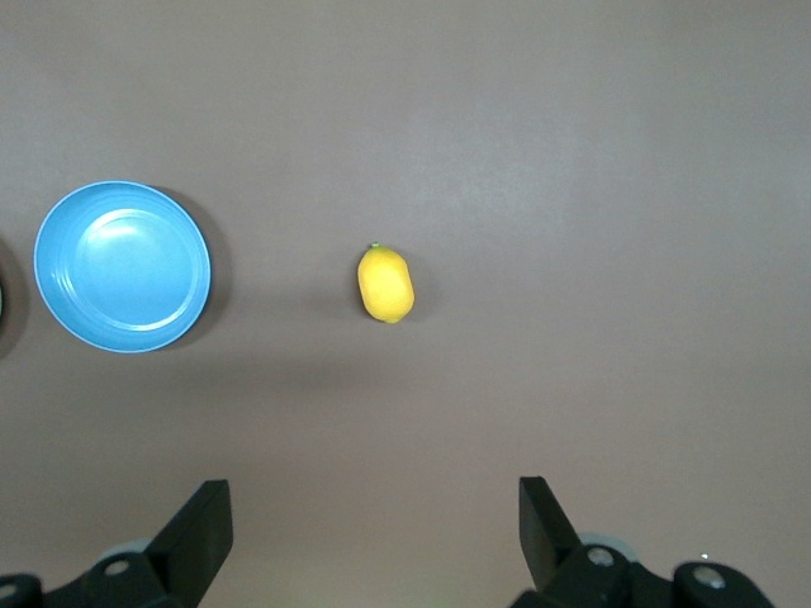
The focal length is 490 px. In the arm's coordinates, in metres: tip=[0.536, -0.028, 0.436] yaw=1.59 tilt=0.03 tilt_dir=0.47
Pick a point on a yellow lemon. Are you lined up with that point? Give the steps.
Yellow lemon: pixel (387, 291)
Where the gripper would land: (390, 309)
Offset right in the image ~ -0.004 m
Offset up in the image ~ 0.020 m
Image right, in the arm's axes = (cos(yaw), sin(yaw)) = (cos(1.59), sin(1.59)) = (-0.019, 1.000)
Image up, in the arm's axes = (-sin(yaw), cos(yaw)) = (-1.000, -0.019)
Move = offset right * image right + offset up * image up = -0.004 * (-0.019, 1.000) + 0.020 * (-1.000, -0.019) = (-0.020, -0.004) m
Goal = tip + move = (0.536, -0.028) + (-0.020, -0.004) = (0.516, -0.032) m
Distance to move = sqrt((-0.020)**2 + (-0.004)**2) = 0.02040 m
Lined up (within 0.02 m)? 0.02040 >= 0.02, so no
